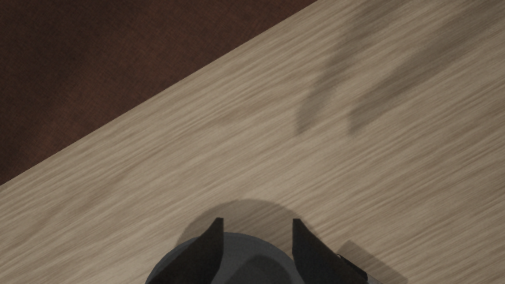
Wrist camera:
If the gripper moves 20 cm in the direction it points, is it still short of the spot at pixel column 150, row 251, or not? no
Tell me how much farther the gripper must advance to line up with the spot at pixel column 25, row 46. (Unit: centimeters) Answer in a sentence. The spot at pixel column 25, row 46 is 8.2 cm ahead.
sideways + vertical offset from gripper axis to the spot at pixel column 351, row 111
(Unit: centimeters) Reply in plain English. 8.4 cm to the right and 7.7 cm up to line up with the spot at pixel column 351, row 111.
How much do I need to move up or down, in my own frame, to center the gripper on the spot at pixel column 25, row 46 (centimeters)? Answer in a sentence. Moving 13.8 cm up aligns it.
